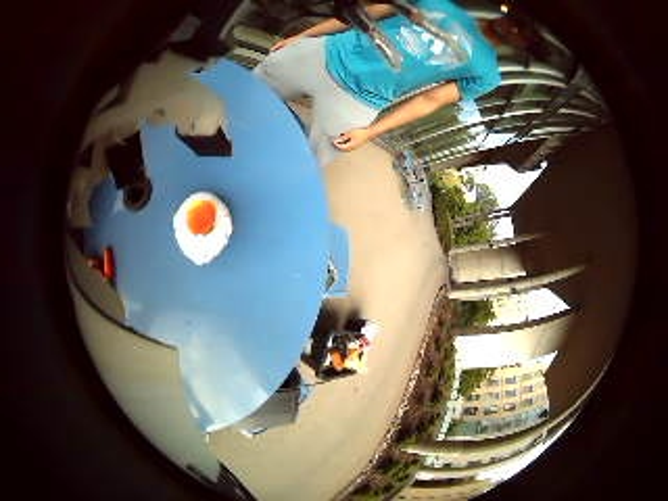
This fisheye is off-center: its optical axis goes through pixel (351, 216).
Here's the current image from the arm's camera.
far object the spot at pixel (353, 163) vs the spot at pixel (410, 211): the spot at pixel (410, 211)
far object the spot at pixel (374, 232) vs the spot at pixel (364, 332): the spot at pixel (374, 232)
far object the spot at pixel (464, 228) vs the spot at pixel (241, 170): the spot at pixel (464, 228)
depth to the spot at pixel (476, 136): 3.01 meters
